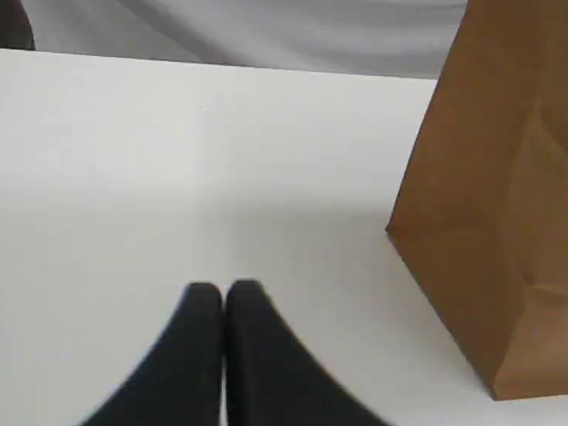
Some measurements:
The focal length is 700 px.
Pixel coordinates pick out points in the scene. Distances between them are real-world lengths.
the point at [75, 323] distance from the point at [77, 255] - 5.7 centimeters
depth of the point at [513, 34] - 31.7 centimeters
depth order the point at [317, 8] vs the point at [348, 335] - farther - The point at [317, 8]
straight-line distance the point at [428, 311] to the point at [317, 8] - 63.6 centimeters
the point at [75, 323] z-depth - 36.1 centimeters
lens-to-point at [77, 255] distance - 40.6 centimeters
the point at [428, 311] depth - 41.5 centimeters
